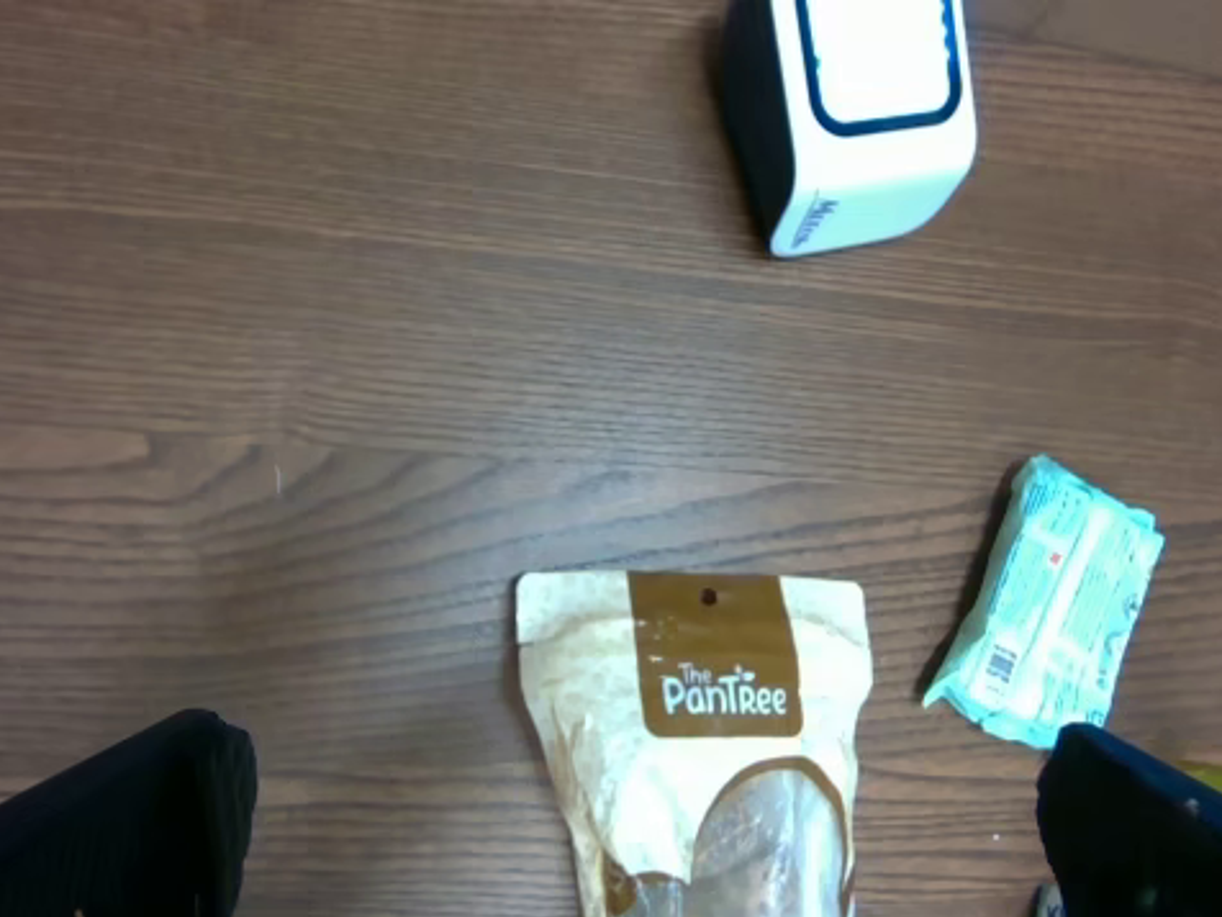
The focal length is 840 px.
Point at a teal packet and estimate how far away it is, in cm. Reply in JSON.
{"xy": [1033, 663], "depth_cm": 35.9}
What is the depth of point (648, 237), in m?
0.379
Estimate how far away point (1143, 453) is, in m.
0.422
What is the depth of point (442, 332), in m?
0.349
